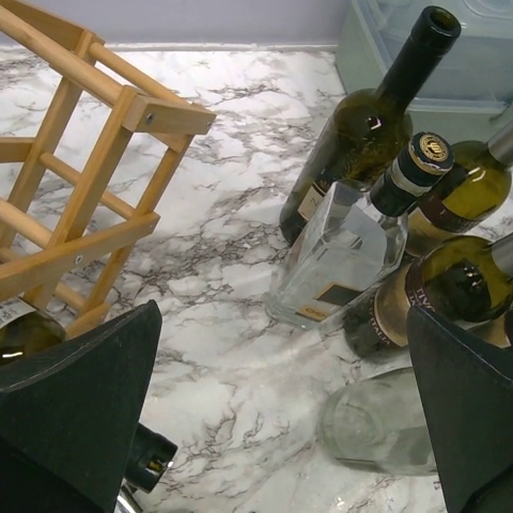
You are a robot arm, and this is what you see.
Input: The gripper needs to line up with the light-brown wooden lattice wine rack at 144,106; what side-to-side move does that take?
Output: 8.2 centimeters left.
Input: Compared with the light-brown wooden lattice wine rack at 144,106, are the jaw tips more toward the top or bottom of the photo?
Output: Bottom.
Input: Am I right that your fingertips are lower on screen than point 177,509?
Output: No.
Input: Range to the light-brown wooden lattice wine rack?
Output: 23.6 centimeters.
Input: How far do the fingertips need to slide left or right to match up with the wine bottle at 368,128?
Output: 6.0 centimeters right.
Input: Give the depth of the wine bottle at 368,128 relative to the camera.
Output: 33.7 centimeters.
